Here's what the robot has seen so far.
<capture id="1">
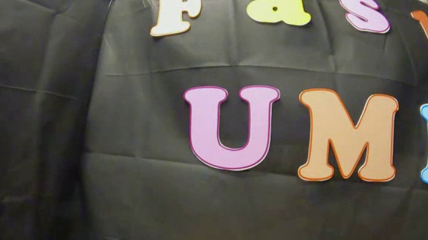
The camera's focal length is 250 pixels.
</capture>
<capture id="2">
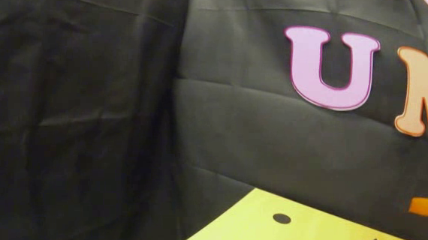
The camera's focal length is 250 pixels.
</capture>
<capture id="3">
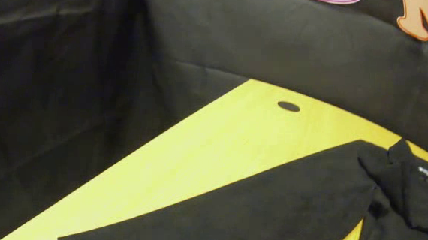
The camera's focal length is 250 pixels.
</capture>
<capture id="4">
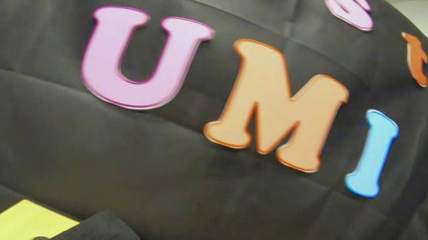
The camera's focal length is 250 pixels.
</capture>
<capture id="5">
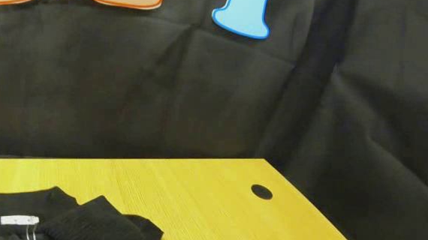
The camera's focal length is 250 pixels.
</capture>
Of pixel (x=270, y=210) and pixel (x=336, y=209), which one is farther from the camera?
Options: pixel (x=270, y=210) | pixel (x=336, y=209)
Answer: pixel (x=336, y=209)
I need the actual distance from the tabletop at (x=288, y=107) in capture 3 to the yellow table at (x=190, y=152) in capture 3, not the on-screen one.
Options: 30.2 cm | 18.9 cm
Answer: 30.2 cm
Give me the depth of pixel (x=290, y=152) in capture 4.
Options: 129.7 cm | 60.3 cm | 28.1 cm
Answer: 60.3 cm
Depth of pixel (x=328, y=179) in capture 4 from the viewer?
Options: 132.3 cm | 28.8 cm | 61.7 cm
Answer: 61.7 cm
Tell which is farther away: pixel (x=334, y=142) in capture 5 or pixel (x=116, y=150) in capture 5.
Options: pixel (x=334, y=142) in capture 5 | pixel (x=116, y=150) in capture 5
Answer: pixel (x=334, y=142) in capture 5
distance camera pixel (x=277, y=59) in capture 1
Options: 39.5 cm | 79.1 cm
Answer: 79.1 cm
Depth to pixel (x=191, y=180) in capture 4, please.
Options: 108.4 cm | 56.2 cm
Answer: 56.2 cm
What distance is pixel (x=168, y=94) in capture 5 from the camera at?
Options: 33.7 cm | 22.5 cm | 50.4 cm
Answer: 50.4 cm
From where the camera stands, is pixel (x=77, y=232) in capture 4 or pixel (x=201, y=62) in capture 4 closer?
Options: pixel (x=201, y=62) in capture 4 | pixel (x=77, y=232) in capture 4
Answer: pixel (x=77, y=232) in capture 4
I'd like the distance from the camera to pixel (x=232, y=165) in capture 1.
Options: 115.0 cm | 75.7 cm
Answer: 75.7 cm
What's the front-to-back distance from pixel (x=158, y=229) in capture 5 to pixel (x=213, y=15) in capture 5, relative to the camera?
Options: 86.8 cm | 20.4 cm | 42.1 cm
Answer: 20.4 cm
